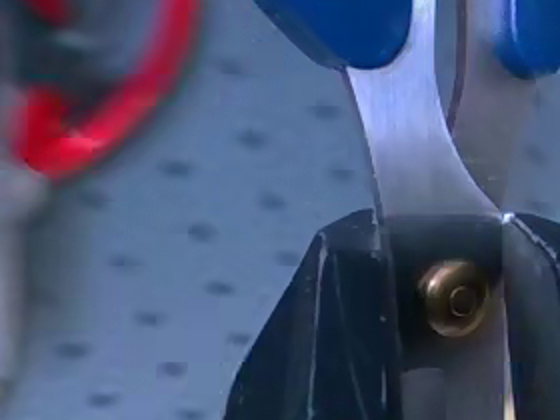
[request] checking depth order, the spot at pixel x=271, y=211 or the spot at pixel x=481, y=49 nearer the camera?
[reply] the spot at pixel x=481, y=49
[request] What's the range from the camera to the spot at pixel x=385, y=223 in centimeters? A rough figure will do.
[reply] approx. 10 cm
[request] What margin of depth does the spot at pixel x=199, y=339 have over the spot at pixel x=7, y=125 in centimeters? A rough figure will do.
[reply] approx. 7 cm
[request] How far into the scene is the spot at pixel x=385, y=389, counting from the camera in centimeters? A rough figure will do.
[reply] approx. 7 cm
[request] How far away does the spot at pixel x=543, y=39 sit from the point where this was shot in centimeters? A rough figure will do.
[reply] approx. 10 cm
